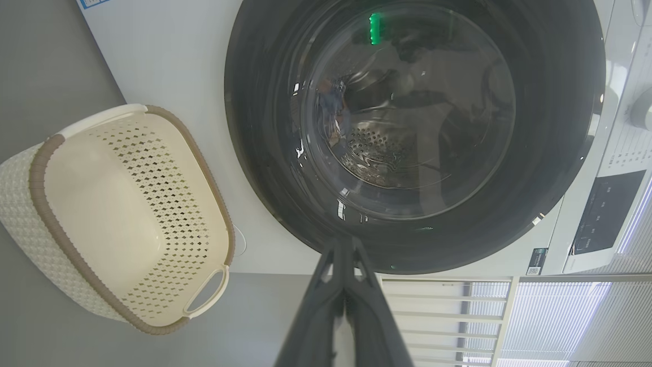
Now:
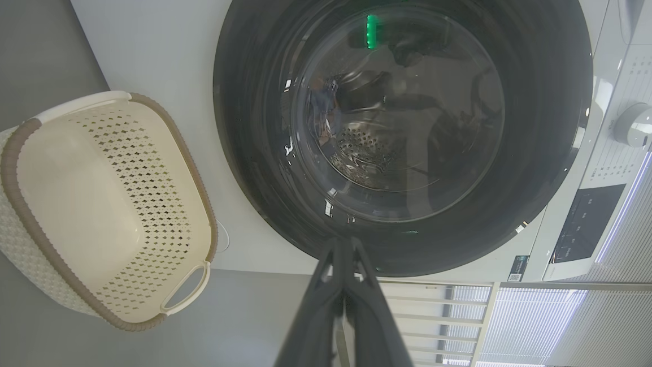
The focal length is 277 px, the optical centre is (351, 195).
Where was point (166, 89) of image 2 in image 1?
[179, 99]
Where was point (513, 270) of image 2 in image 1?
[531, 263]
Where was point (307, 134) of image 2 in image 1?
[317, 136]
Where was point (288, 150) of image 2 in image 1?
[299, 153]
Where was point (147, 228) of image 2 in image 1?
[167, 235]
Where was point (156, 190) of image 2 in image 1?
[174, 198]
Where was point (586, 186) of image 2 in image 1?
[604, 174]
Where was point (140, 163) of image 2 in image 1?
[158, 172]
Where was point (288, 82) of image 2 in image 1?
[296, 86]
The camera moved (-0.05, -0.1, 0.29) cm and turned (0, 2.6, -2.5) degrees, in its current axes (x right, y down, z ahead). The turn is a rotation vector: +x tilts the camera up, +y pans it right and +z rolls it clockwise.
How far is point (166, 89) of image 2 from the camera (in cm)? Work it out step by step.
In image 1: (179, 99)
Lens distortion: small
Without the rotation = (179, 99) rotated by (0, -2.6, 2.5) degrees = (166, 88)
Parallax in y = 88 - 89 = -1 px, too small to triangulate
Depth by eye ~ 40.3 cm
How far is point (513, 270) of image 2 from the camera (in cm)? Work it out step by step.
In image 1: (531, 263)
Lens distortion: small
Without the rotation = (531, 263) rotated by (0, -2.6, 2.5) degrees = (511, 268)
Parallax in x = 511 - 513 = -2 px, too small to triangulate
Depth by eye ~ 47.3 cm
